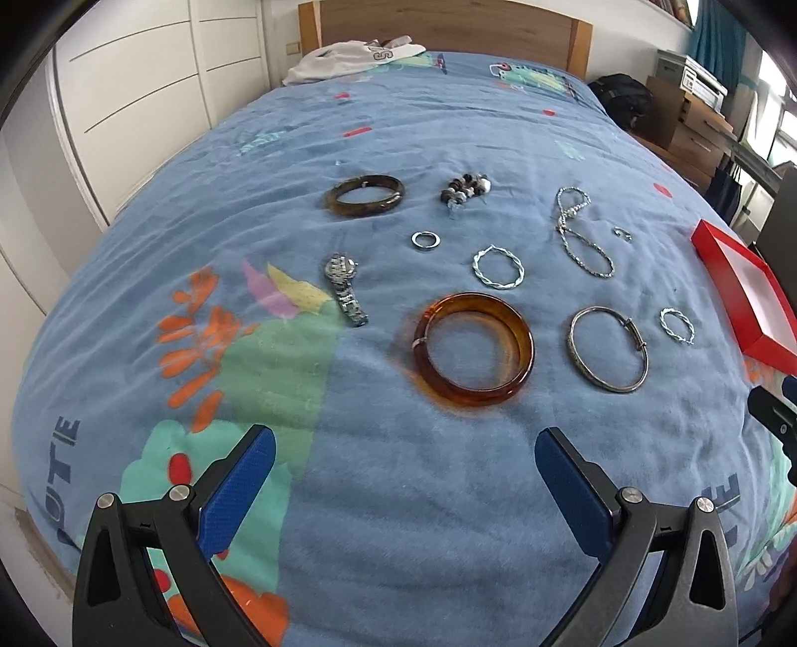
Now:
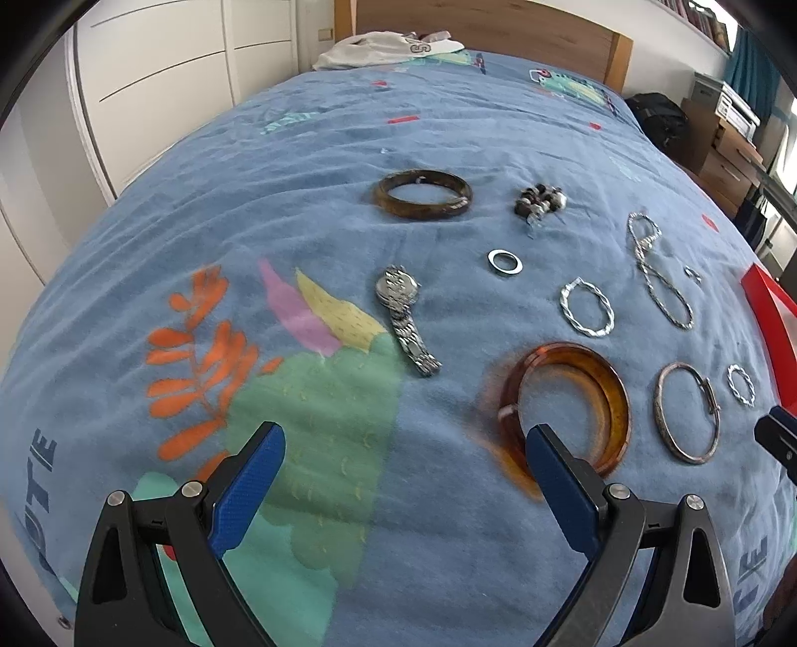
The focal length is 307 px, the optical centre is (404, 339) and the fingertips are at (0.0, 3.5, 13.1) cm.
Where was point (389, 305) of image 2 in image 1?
[333, 280]
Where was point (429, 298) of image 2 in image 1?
[364, 273]
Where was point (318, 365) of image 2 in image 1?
[282, 325]
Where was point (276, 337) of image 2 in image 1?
[254, 311]
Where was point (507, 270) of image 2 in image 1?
[427, 246]
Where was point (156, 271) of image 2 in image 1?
[160, 276]
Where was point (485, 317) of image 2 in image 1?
[407, 282]
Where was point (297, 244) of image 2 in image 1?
[267, 245]
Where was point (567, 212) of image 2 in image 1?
[490, 194]
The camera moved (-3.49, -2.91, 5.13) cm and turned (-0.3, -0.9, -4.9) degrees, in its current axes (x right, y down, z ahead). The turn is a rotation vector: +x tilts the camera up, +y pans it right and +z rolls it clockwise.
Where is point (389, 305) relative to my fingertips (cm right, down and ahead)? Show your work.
Same point in image 1: (333, 280)
Lens distortion: small
Corrected for the turn = (333, 280) rotated by (0.3, 0.9, 4.9) degrees = (343, 273)
Disparity in x = 343 - 389 = -46 px
Pixels from centre = 343 - 404 = -61 px
Depth = (focal length * move right - pixels from centre * move ahead) / disparity = (307 * (-3.49) - (-61) * 5.13) / (-46) = (-1071.43 - (-312.93)) / (-46) = -758.5 / (-46) = 16.5 cm
Right of the camera = (x - centre x) * depth / focal length = (389 - 404) * 16.5 / 307 = -0.8 cm
Down from the camera = (y - centre y) * depth / focal length = (305 - 339) * 16.5 / 307 = -1.8 cm
Offset = (right, down, depth) - fingertips = (-0.8, -1.8, 16.5) - (0.0, 3.5, 13.1) = (-0.8, -5.3, 3.4) cm
Is that point where the fingertips would close? no
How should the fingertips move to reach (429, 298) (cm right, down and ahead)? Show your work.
Same point in image 1: (364, 273)
Lens distortion: small
Corrected for the turn = (364, 273) rotated by (0.3, 0.9, 4.9) degrees = (375, 268)
Disparity in x = 375 - 429 = -54 px
Pixels from centre = 375 - 404 = -29 px
Depth = (focal length * move right - pixels from centre * move ahead) / disparity = (307 * (-3.49) - (-29) * 5.13) / (-54) = (-1071.43 - (-148.77)) / (-54) = -922.66 / (-54) = 17.1 cm
Right of the camera = (x - centre x) * depth / focal length = (429 - 404) * 17.1 / 307 = 1.4 cm
Down from the camera = (y - centre y) * depth / focal length = (298 - 339) * 17.1 / 307 = -2.3 cm
Offset = (right, down, depth) - fingertips = (1.4, -2.3, 17.1) - (0.0, 3.5, 13.1) = (1.4, -5.8, 4.0) cm
Is that point where the fingertips would close? no
